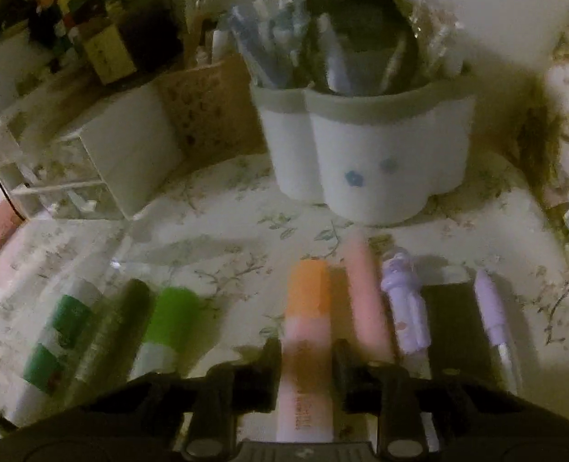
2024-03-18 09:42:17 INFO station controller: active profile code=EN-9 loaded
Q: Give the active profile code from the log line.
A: EN-9
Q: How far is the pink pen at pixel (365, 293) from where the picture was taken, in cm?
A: 17.0 centimetres.
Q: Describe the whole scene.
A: Several pens and markers lie in a row on a pale surface with a floral pattern, some green on the left and others orange, pink and purple toward the right. Behind them stands a white scalloped container with small blue flowers, filled with more items, next to a white box-like organizer on the left. Dark gripper fingers reach in from the bottom edge.
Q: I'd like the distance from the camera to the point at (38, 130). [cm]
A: 24.5 centimetres.
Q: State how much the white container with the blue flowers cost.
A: The photo can't show what the container cost.
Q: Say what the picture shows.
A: The picture shows a dark gripper in front of pens and markers laid out on a floral-patterned surface, with a white container and other storage behind them.
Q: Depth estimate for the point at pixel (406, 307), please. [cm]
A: 15.5 centimetres.
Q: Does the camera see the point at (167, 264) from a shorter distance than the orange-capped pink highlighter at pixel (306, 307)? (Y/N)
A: N.
